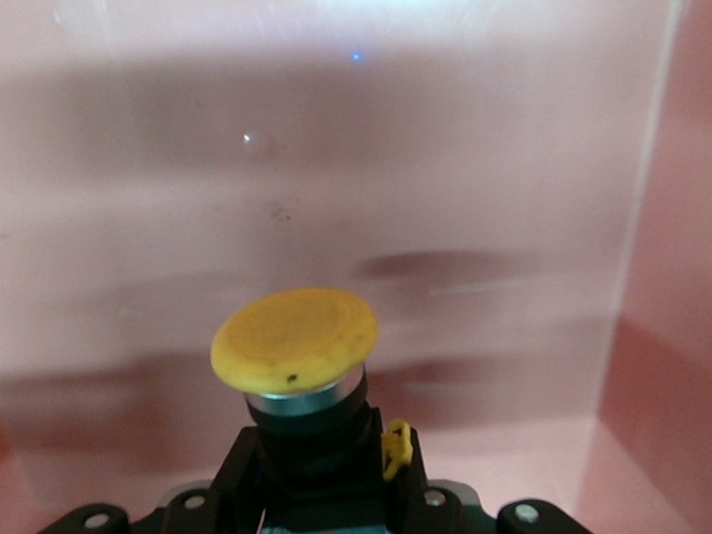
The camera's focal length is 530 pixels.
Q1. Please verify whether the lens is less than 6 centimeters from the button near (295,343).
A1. no

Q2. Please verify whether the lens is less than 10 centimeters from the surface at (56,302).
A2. no

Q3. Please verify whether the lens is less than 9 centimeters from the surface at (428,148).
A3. no

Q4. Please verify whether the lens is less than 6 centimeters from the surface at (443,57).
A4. no

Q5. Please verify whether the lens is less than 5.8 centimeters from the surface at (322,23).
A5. no

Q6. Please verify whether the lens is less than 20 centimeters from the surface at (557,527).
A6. yes

